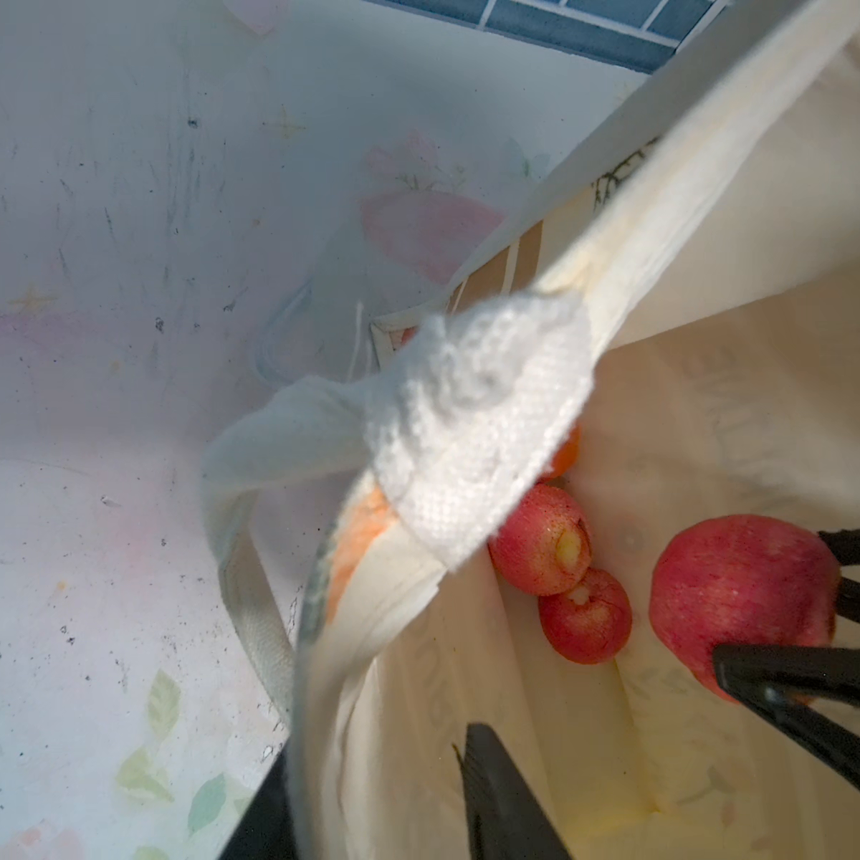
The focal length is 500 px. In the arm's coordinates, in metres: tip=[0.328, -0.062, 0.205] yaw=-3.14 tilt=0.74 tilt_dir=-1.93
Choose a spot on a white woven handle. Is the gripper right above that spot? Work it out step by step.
White woven handle: pixel (479, 425)
Going straight down, the gripper lands at: (285, 631)
Offset right in the image ≈ -0.003 m
Offset up in the image ≈ 0.047 m
Image right, in the arm's axes = (cos(yaw), sin(yaw)) = (cos(-3.14), sin(-3.14)) = (-1.000, -0.002)
Image up, in the arm's axes = (-sin(yaw), cos(yaw)) = (0.002, -1.000)
Move = offset right · image right + offset up · image up = -0.003 · (-1.000, -0.002) + 0.047 · (0.002, -1.000) = (0.003, -0.047) m
Target = tip + move = (0.328, -0.062) + (0.003, -0.047) = (0.331, -0.109) m
Length of the move = √(0.003² + (-0.047)²) = 0.047 m
Lined up (within 0.02 m)? 0.047 ≥ 0.02, so no
